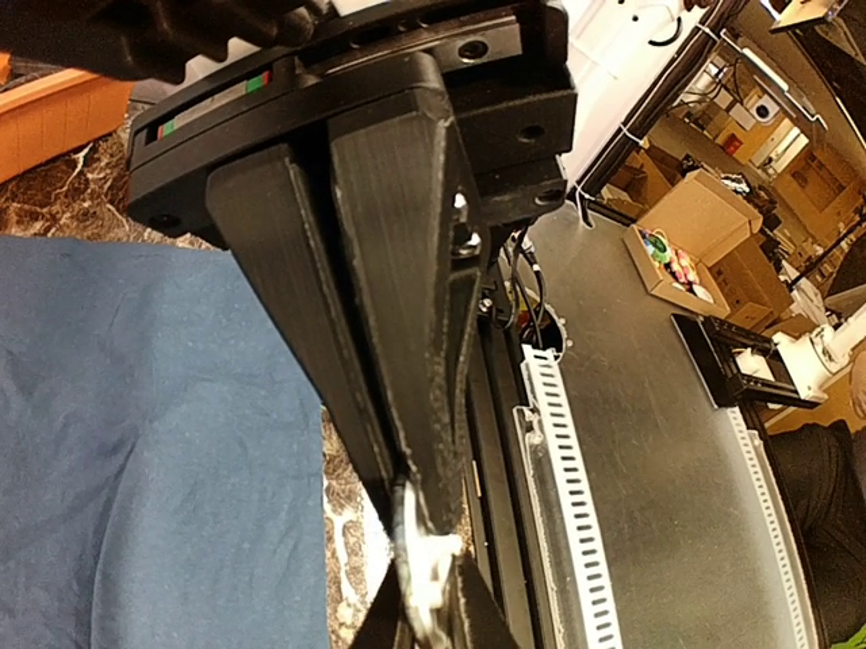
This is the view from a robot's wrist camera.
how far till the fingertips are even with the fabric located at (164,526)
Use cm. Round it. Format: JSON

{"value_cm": 9}

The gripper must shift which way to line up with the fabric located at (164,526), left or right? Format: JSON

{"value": "left"}

